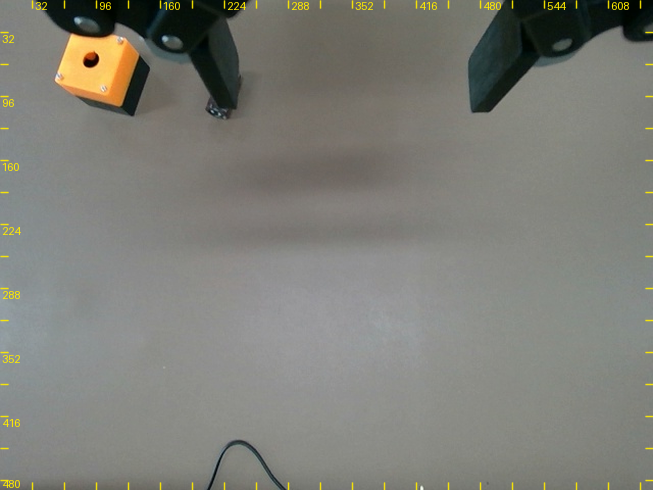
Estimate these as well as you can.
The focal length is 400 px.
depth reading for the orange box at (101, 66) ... 48.8 cm.
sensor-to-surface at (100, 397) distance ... 49.6 cm.
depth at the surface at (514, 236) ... 50.3 cm.
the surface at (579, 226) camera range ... 50.2 cm.
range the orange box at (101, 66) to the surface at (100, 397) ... 41.6 cm.
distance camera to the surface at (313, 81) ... 53.9 cm.
